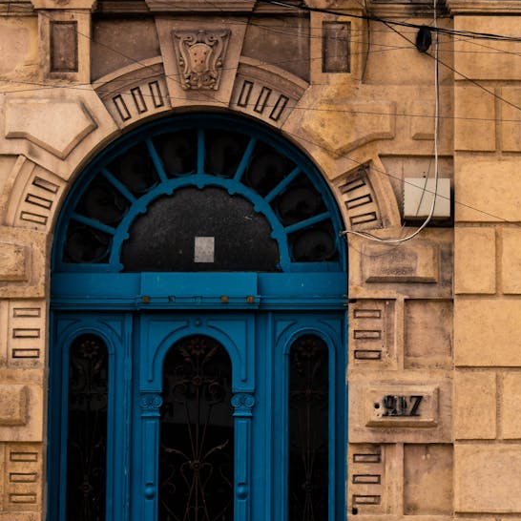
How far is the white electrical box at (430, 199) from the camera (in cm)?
946.9
